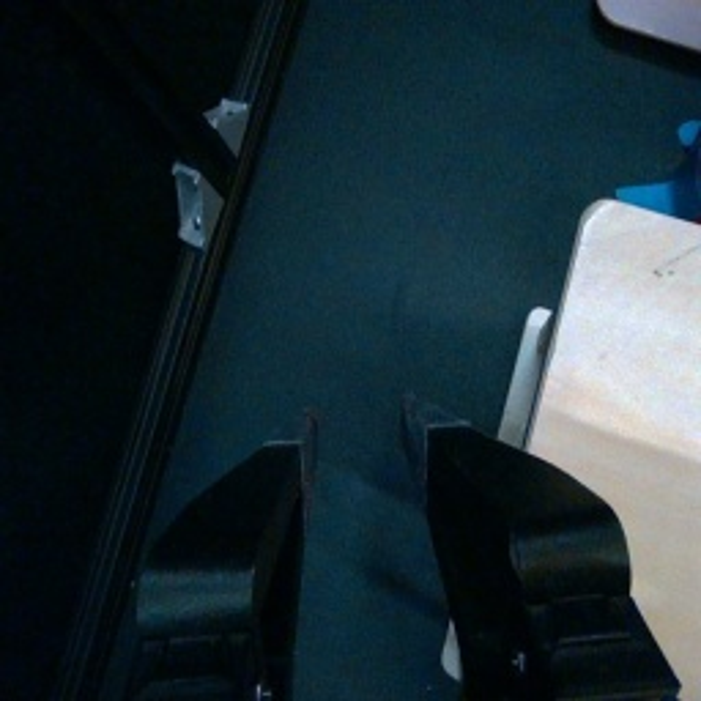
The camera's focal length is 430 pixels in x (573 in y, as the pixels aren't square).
the spot at (587,672) camera range: 2.5 inches.
the spot at (428,343) distance to camera: 10.5 inches.
the spot at (513,642) or the spot at (294,214) farther away: The spot at (294,214).
measured depth of the spot at (335,266): 11.4 inches.
lens-to-spot at (466,162) distance: 11.0 inches.
